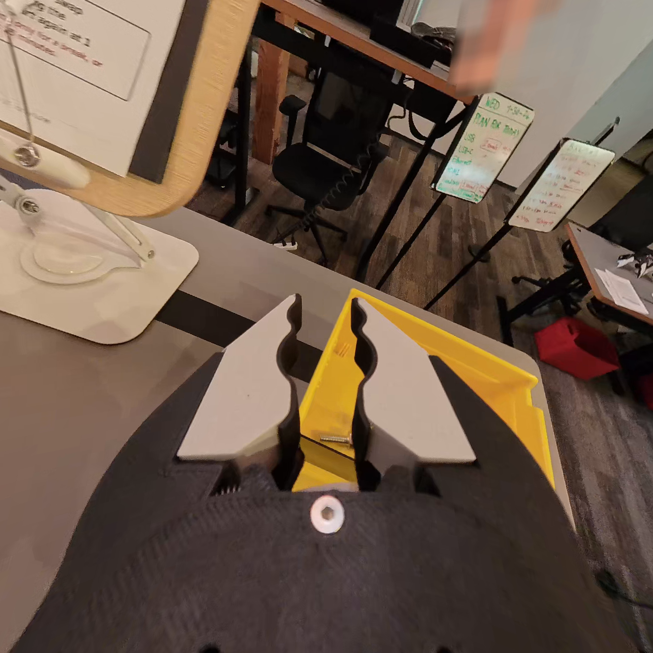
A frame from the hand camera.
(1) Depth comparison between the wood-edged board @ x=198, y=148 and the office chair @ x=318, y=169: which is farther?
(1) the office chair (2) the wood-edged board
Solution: (1)
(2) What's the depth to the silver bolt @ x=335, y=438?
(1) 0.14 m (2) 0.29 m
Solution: (2)
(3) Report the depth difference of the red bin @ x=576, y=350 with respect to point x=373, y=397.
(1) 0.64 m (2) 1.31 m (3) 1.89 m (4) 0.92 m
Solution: (3)
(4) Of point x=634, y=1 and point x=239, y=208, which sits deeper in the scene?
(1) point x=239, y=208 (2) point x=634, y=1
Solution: (2)
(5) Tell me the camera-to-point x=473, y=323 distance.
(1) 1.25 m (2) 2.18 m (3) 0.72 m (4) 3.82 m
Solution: (2)
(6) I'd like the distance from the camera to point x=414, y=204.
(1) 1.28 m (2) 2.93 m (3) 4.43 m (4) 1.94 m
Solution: (2)
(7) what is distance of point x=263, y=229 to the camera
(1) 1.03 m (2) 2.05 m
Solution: (2)
